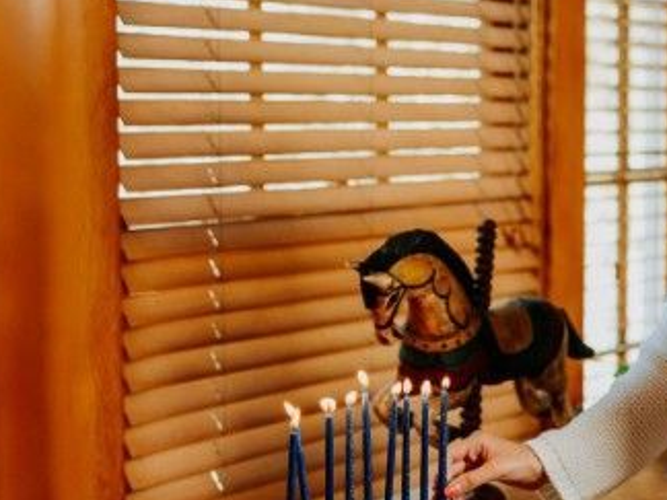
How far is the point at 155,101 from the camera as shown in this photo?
146 centimetres

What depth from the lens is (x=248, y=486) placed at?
5.29ft

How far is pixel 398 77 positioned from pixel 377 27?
0.29 feet

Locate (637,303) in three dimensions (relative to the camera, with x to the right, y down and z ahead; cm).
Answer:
(66, 12, 228)

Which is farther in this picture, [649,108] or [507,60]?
[649,108]

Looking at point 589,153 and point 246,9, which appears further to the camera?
point 589,153

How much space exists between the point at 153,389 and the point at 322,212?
1.22ft

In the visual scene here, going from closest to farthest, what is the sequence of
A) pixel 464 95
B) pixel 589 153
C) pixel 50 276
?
pixel 50 276 → pixel 464 95 → pixel 589 153

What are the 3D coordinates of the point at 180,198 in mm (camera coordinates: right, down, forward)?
(-212, -72, 1503)

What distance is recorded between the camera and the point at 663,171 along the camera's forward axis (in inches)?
90.2

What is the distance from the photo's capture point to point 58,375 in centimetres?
33

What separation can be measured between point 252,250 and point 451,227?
1.32 feet

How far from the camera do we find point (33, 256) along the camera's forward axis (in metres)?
0.32

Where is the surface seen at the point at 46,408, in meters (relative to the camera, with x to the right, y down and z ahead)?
(-0.08, 0.05, 0.33)

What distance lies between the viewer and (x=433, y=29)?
69.4 inches

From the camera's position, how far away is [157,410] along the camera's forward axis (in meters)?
1.50

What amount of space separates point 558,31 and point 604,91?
0.83 ft

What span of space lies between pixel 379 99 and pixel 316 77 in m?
0.14

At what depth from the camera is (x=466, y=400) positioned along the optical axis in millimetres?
1544

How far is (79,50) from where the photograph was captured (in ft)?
1.08

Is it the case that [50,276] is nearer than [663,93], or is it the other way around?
[50,276]

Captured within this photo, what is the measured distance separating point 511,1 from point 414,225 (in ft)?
1.57

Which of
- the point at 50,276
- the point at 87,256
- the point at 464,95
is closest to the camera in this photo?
the point at 50,276
